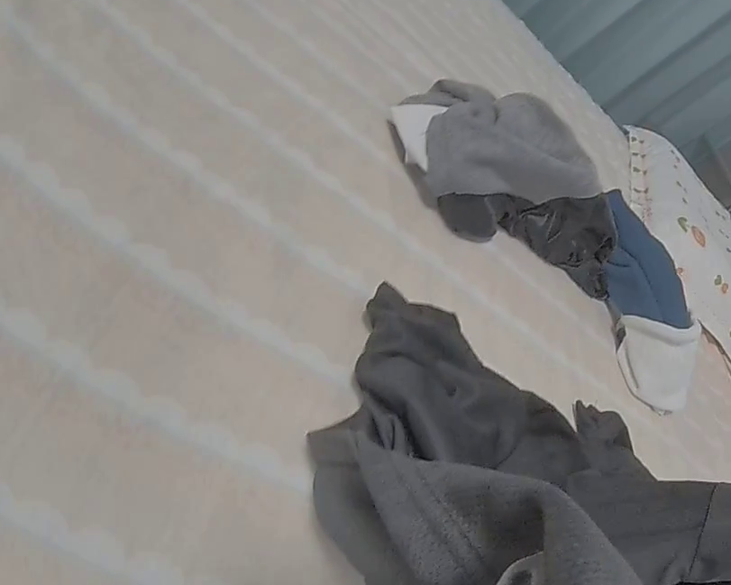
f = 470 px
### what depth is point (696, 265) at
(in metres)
0.723 metres

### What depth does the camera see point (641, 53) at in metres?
1.265 metres

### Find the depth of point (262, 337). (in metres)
0.307 metres

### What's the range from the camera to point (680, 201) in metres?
0.801 metres

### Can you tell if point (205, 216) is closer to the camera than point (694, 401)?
Yes

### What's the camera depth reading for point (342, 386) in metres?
0.318 metres

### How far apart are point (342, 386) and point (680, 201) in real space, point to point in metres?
0.845 metres

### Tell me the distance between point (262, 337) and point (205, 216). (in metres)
0.091 metres

